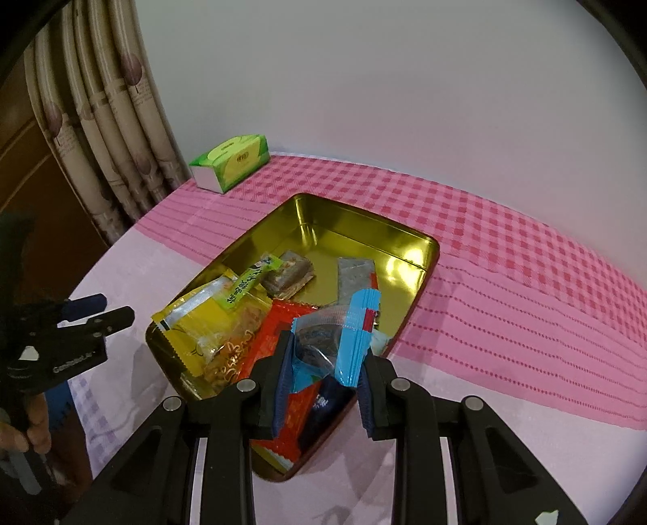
For pixel (375, 75) and pixel (344, 340), which is farther from the camera?
Comparing pixel (344, 340) and pixel (375, 75), the more distant object is pixel (375, 75).
depth of pixel (322, 116)
The camera is separated from pixel (322, 116) by 37.9 centimetres.
How far is pixel (500, 271) from me, looking through this camera?
Pixel (500, 271) sits 23.1 centimetres from the camera.
Please report the distance between the lens and pixel (350, 334).
The camera depth at pixel (350, 334) is 10.0 centimetres.
Is it pixel (457, 236) or pixel (328, 478) that's farther from the camera?
Between pixel (457, 236) and pixel (328, 478), the more distant from the lens is pixel (457, 236).
how far is pixel (328, 478) from pixel (500, 271) in real life
The actual distance between pixel (500, 271) and pixel (328, 478) is close to 26.7 centimetres.
